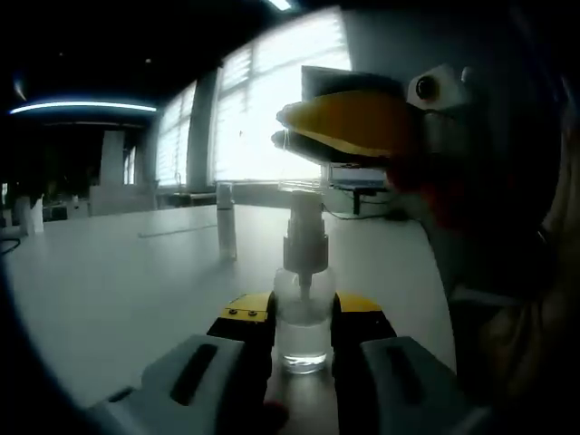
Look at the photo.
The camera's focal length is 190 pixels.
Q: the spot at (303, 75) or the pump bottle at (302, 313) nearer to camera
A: The pump bottle at (302, 313).
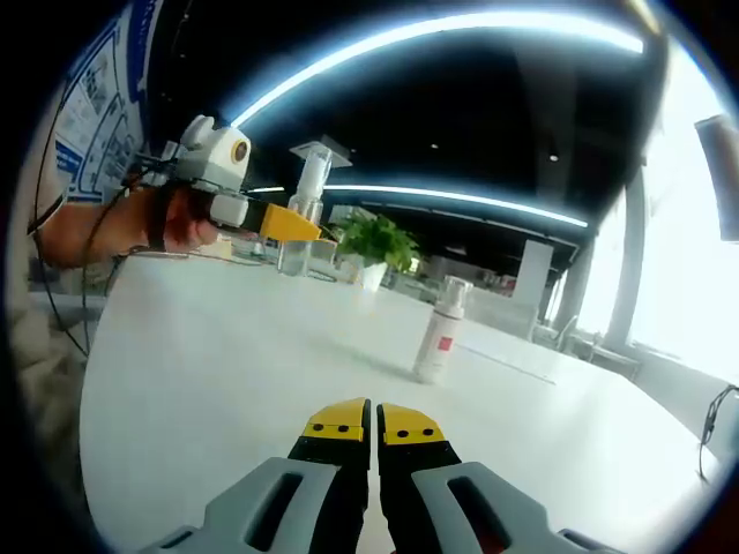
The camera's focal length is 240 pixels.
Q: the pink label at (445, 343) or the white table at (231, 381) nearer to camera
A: The white table.
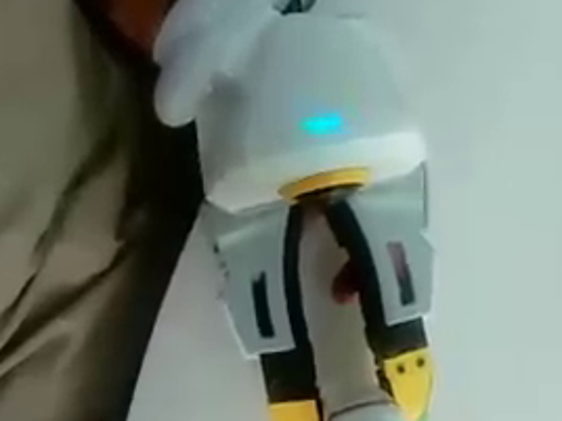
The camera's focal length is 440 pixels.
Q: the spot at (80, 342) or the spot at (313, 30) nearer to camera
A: The spot at (313, 30).
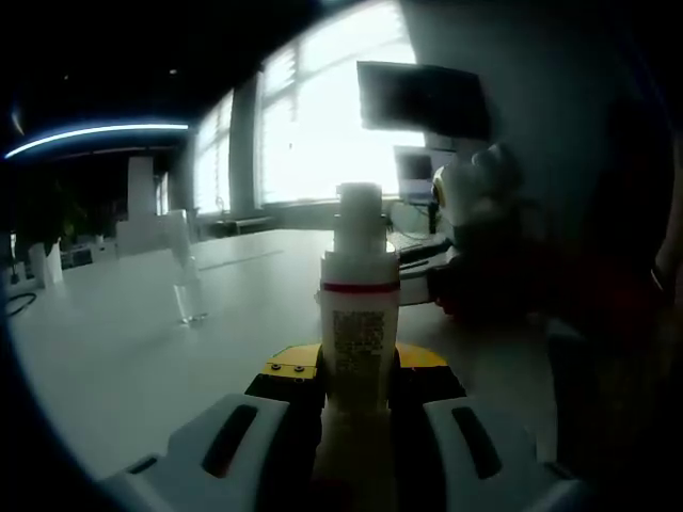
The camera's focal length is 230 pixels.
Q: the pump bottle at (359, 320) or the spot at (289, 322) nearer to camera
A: The pump bottle at (359, 320).
